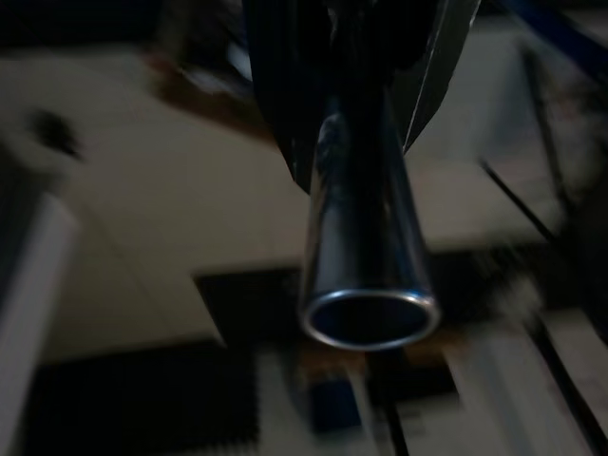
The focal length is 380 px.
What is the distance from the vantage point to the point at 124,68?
82.4cm

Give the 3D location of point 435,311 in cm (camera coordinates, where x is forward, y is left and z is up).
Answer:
(6.1, -2.1, -1.3)

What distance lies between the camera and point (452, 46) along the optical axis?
0.216 feet

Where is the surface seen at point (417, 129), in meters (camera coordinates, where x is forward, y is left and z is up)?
(0.075, -0.023, 0.020)

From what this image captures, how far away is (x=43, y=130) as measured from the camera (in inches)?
34.91

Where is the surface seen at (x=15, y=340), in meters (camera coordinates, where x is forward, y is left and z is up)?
(0.844, 0.646, -0.241)

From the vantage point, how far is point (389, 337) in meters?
0.067

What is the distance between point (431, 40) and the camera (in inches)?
2.48

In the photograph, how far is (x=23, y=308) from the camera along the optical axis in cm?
86.9

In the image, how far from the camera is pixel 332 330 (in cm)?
6.6

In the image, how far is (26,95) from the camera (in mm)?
832

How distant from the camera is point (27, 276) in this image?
87.7cm
